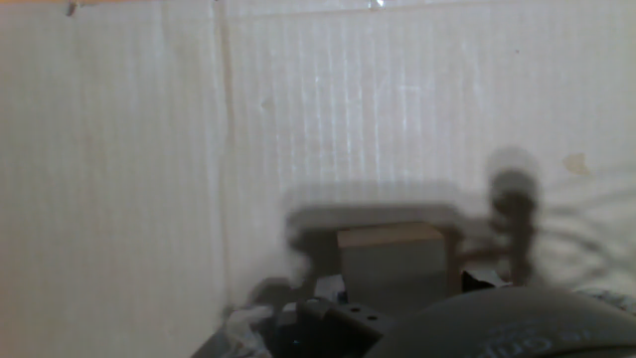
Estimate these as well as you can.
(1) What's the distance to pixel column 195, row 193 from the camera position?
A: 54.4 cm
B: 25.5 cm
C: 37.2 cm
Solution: B: 25.5 cm
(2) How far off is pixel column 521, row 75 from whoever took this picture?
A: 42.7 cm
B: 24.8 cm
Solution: B: 24.8 cm
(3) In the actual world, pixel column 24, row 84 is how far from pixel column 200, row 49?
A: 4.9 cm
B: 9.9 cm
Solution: B: 9.9 cm
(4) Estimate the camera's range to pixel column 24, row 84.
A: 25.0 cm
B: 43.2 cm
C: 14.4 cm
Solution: A: 25.0 cm
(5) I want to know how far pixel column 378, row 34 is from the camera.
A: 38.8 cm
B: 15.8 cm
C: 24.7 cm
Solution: C: 24.7 cm
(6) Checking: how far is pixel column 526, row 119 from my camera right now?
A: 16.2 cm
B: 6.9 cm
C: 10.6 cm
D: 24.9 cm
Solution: D: 24.9 cm
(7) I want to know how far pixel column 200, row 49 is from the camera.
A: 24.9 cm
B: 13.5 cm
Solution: A: 24.9 cm
